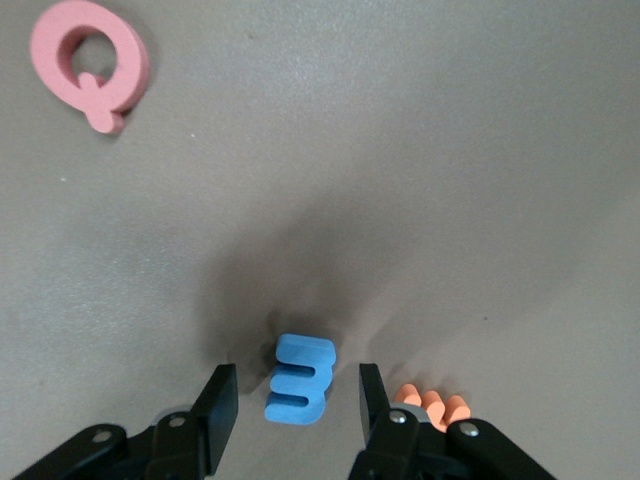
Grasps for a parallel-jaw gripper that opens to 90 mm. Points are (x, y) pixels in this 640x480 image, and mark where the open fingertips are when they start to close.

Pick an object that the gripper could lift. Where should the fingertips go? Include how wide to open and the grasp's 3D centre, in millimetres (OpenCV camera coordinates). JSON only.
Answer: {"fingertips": [[243, 369], [353, 380]], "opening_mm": 46, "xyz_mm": [-10, 56, 161]}

